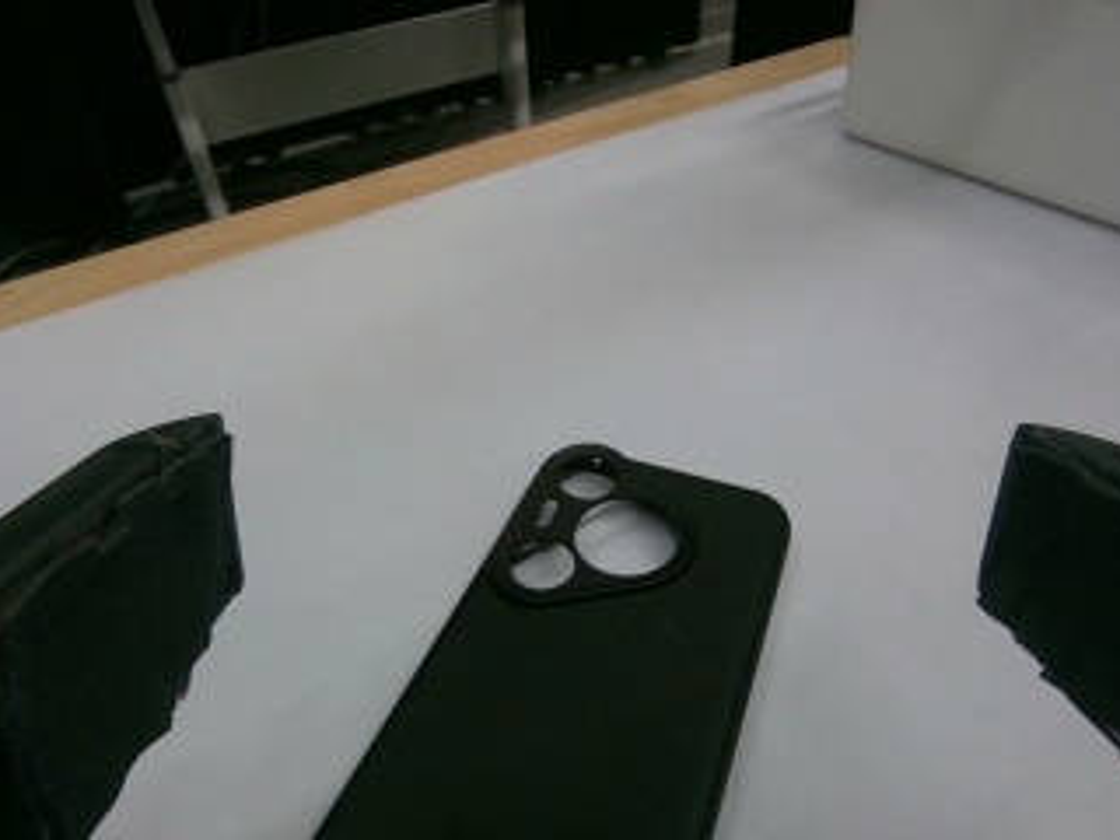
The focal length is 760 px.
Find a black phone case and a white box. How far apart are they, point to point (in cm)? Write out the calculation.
Black phone case: at (589, 684), depth ≈ 18.2 cm
White box: at (1076, 124), depth ≈ 33.7 cm
Offset across the image ≈ 30.1 cm
Depth offset = 33.7 − 18.2 = 15.5 cm
Straight-line distance = √(offset across the image² + depth offset²) = √(30.1² + 15.5²) = 33.9 cm
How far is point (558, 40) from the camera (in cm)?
233.1
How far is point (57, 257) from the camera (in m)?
1.619
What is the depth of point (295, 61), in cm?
157.6
